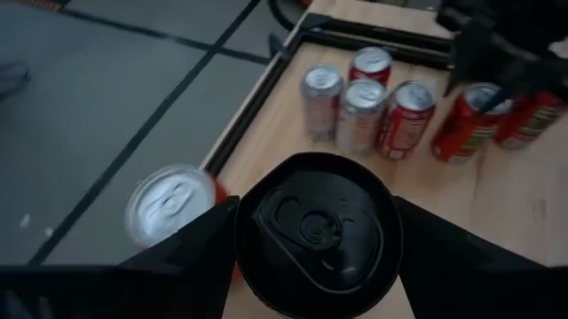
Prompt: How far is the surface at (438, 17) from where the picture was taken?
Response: 35.4 centimetres.

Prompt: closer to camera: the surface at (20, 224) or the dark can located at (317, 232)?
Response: The dark can located at (317, 232).

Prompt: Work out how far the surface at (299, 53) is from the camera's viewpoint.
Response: 62.5 centimetres.

